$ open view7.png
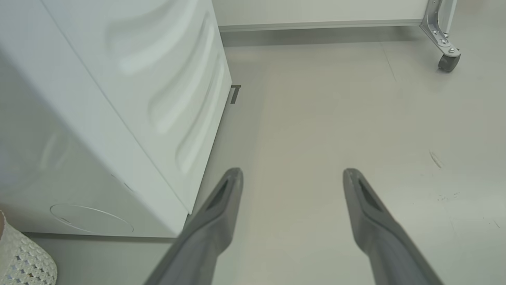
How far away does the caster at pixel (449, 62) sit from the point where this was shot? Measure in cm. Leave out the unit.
68.7

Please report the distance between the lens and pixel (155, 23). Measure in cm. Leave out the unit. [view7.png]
38.3

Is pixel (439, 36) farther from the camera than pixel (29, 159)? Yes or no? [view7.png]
yes

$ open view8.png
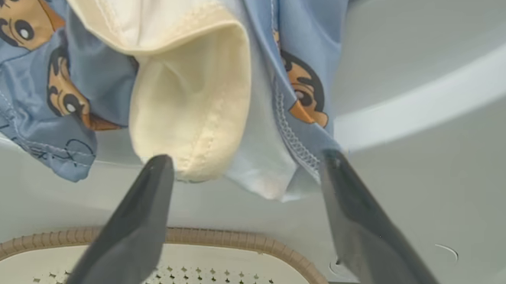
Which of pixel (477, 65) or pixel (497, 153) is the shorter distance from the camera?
pixel (477, 65)

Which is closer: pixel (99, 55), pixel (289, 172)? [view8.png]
pixel (99, 55)

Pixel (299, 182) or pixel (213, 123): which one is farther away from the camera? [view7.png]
pixel (213, 123)

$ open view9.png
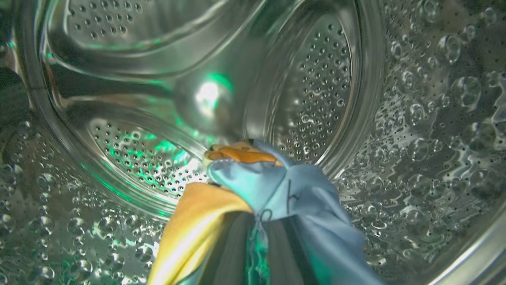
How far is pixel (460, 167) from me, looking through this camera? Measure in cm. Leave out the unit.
17.1

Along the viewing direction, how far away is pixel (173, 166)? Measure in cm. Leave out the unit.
33.9

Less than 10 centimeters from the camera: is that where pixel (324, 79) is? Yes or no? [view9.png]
no

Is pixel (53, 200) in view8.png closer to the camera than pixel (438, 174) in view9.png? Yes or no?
no

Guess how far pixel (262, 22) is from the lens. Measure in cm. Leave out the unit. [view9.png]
24.5

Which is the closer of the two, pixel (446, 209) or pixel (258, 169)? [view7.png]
pixel (446, 209)

